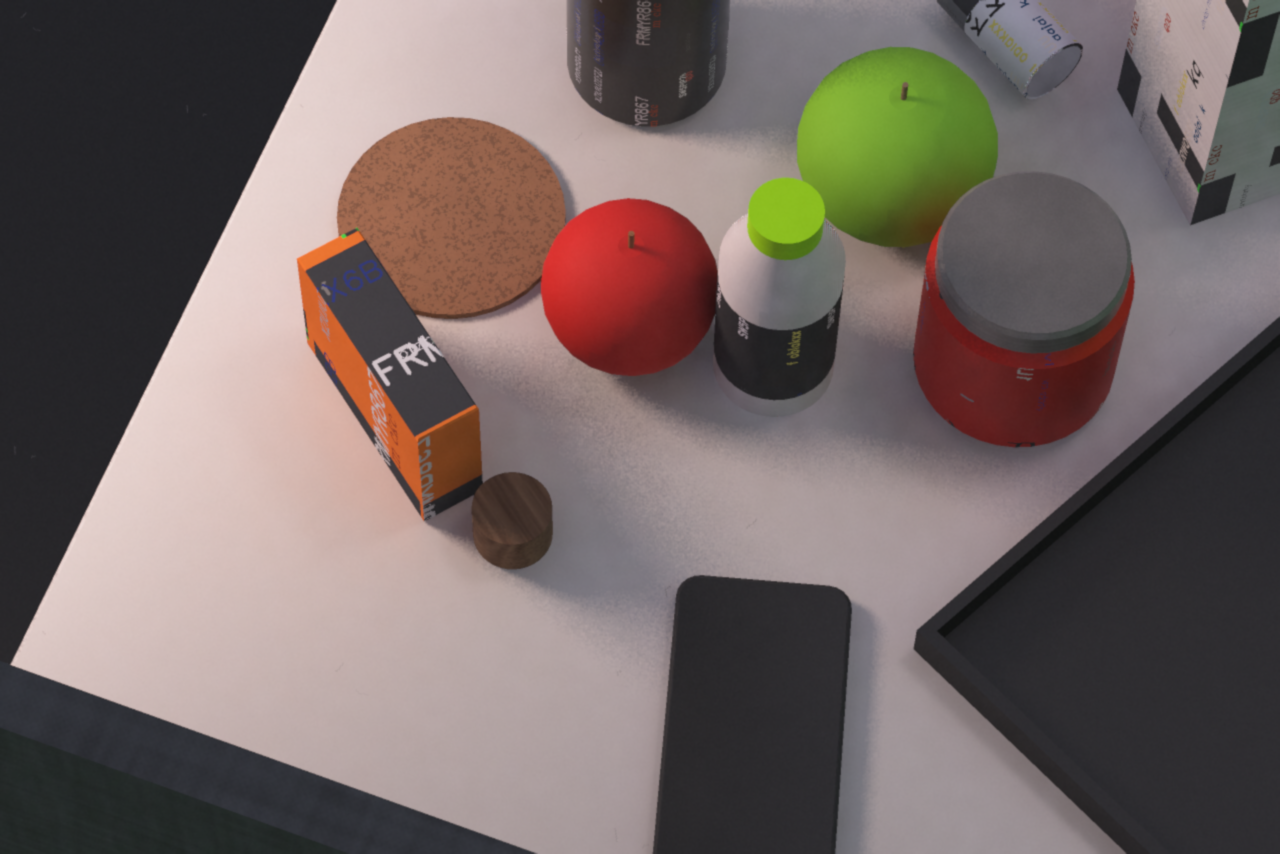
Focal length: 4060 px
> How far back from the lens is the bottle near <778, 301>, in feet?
about 5.3 ft
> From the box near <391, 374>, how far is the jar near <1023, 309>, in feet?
about 0.8 ft
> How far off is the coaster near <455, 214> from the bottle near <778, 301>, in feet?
about 0.6 ft
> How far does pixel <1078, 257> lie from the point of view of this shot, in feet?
about 5.3 ft
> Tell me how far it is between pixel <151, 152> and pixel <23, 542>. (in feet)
about 1.0 ft
